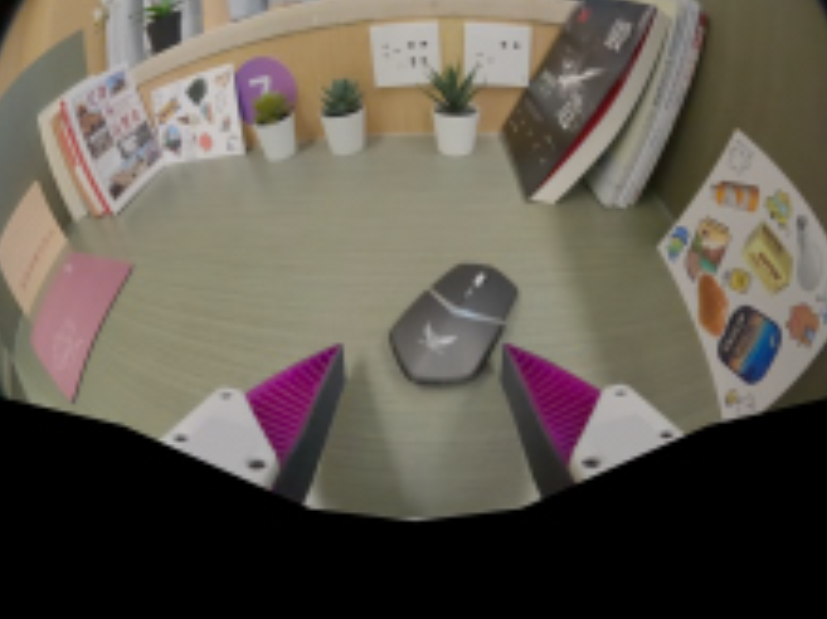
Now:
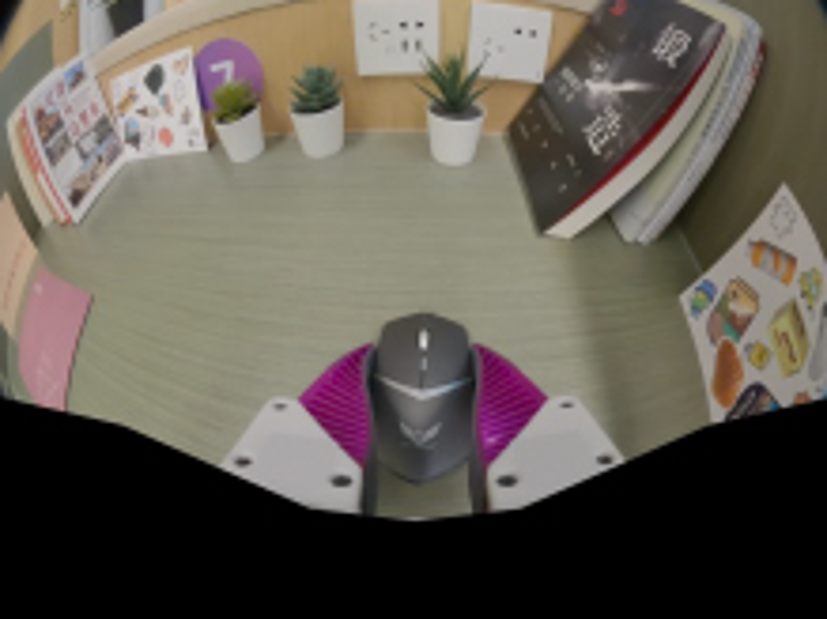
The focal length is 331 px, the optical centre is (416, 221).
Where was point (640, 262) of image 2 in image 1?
[619, 222]
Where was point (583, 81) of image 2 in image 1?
[557, 78]
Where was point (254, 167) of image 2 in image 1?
[289, 166]
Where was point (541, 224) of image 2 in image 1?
[527, 192]
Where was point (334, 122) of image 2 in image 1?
[357, 125]
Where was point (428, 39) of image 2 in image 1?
[431, 55]
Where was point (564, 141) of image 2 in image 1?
[543, 127]
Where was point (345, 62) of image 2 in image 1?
[365, 76]
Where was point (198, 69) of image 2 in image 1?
[238, 83]
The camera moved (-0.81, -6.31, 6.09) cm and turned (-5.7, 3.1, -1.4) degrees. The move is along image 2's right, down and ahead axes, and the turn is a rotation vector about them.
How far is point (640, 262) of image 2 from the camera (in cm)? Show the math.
Match in image 1: (619, 222)
Lens distortion: too large to triangulate
Estimated depth ≈ 24.7 cm
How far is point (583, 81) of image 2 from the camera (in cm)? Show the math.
Match in image 1: (557, 78)
Lens distortion: too large to triangulate
Estimated depth ≈ 26.5 cm
